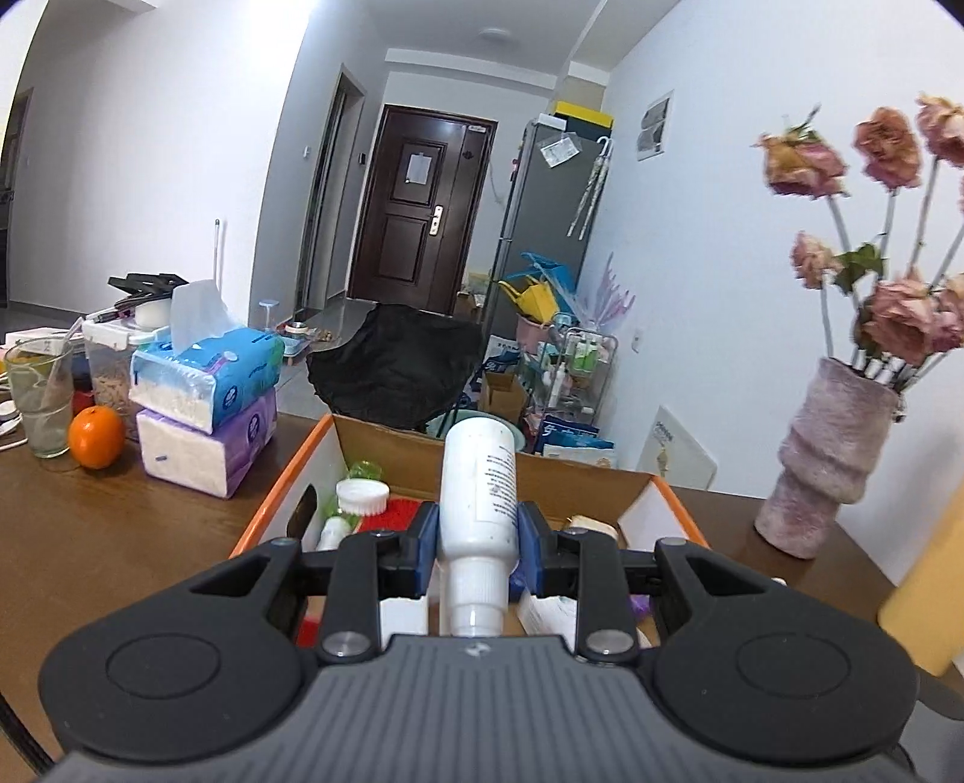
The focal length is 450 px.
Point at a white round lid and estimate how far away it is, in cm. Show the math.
Location: (359, 496)
Endpoints: (337, 497), (387, 497)
Span in the image = 387 - 337 = 50 px
Actual span: about 3.8 cm
Distance = focal length * actual span / span in the image = 450 * 3.8 / 50 = 34.2 cm
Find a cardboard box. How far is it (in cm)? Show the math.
Location: (503, 395)
Endpoints: (481, 387), (525, 403)
Span in the image = sqrt((525 - 481)^2 + (403 - 387)^2) = 47 px
Actual span: about 24.4 cm
Distance = focal length * actual span / span in the image = 450 * 24.4 / 47 = 233.6 cm
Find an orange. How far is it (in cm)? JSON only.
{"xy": [95, 436], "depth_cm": 30.5}
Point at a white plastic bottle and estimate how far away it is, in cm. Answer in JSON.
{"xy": [476, 504], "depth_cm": 13.7}
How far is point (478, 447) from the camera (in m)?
0.156
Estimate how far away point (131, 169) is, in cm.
198.1
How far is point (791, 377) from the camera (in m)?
0.844
